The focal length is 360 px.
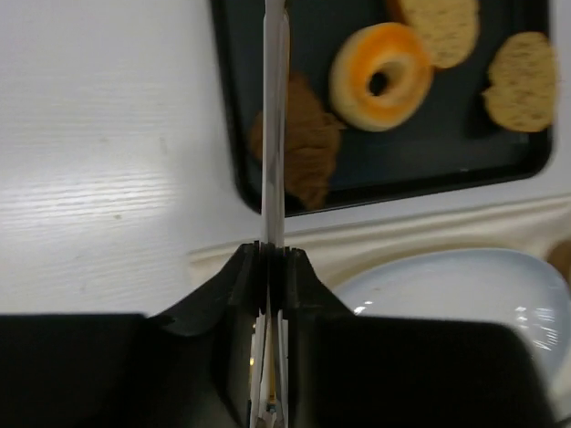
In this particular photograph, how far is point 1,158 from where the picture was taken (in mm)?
262

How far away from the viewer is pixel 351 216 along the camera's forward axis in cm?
34.1

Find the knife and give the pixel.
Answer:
(274, 130)

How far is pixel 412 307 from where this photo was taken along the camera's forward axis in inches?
14.19

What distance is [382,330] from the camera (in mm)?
33

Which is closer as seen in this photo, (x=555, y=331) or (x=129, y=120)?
(x=129, y=120)

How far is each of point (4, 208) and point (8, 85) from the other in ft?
0.298

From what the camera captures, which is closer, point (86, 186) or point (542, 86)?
point (86, 186)

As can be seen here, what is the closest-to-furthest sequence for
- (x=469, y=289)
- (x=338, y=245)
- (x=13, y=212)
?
(x=13, y=212)
(x=338, y=245)
(x=469, y=289)

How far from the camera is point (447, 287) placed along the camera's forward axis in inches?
14.52

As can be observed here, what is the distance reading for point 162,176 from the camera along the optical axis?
0.294 m

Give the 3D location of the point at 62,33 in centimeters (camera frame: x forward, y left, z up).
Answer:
(26.6, 16.7, 13.6)

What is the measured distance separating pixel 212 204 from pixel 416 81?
205 mm

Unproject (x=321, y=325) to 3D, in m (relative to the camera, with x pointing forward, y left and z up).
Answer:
(0.034, -0.003, -0.011)

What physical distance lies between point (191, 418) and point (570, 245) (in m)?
0.466

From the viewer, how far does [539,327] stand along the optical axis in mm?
394

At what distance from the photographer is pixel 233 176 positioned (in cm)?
28.9

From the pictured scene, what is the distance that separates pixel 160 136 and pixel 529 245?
1.317ft
